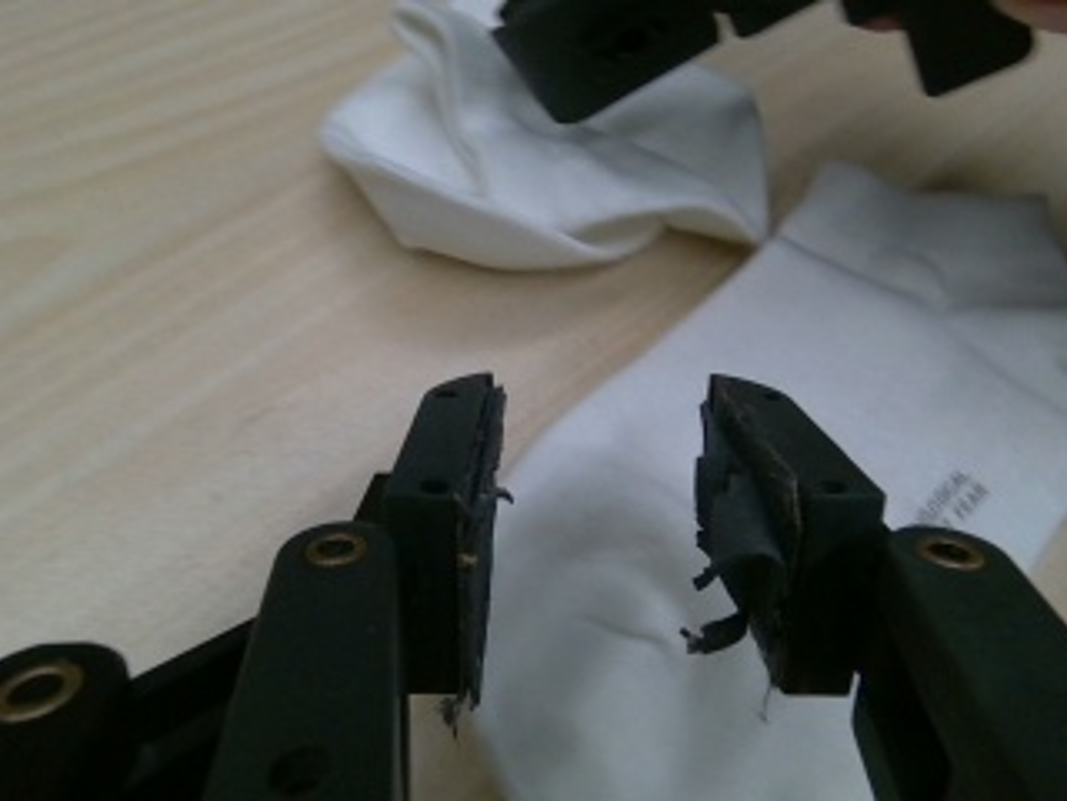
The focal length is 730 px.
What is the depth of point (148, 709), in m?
0.06
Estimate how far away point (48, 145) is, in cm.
15.9
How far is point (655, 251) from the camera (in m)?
0.17
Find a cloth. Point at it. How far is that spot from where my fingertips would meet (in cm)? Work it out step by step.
Where the fingertips would meet: at (602, 449), depth ≈ 11.4 cm
Cloth: at (498, 188), depth ≈ 15.2 cm
Ahead = object depth − fingertip depth = 15.2 − 11.4 = 3.8 cm
Right of the fingertips ≈ -1.8 cm
Down from the fingertips ≈ -5.2 cm
Total distance = √(ahead² + right² + down²) = √(3.8² + (-1.8)² + (-5.2)²) = 6.7 cm
